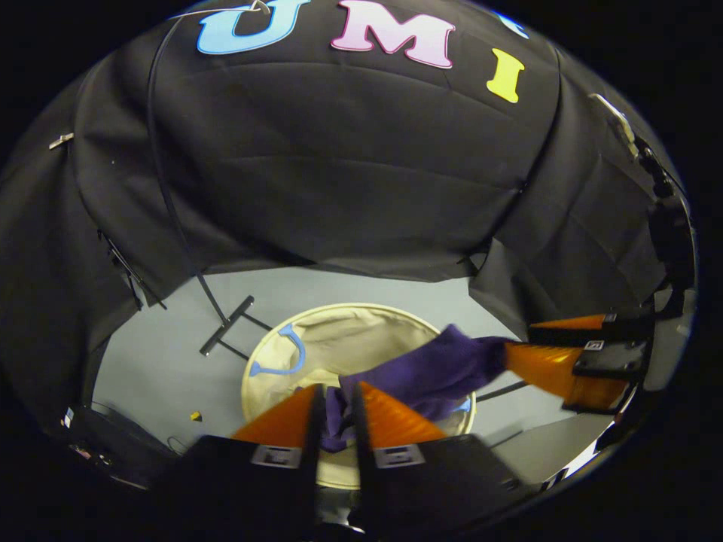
Estimate the camera's range to the spot at pixel (390, 150).
[A] 592 mm
[B] 386 mm
A
Compared with the spot at pixel (151, 364), is the spot at pixel (360, 426) farther from the camera?
[A] No
[B] Yes
A
Which one's further back, the spot at pixel (503, 239) or the spot at pixel (231, 330)?
[A] the spot at pixel (503, 239)
[B] the spot at pixel (231, 330)
A
How much distance separates the camera from the spot at pixel (217, 112)?
[A] 404 mm
[B] 246 mm
[C] 91 mm
[D] 150 mm
A
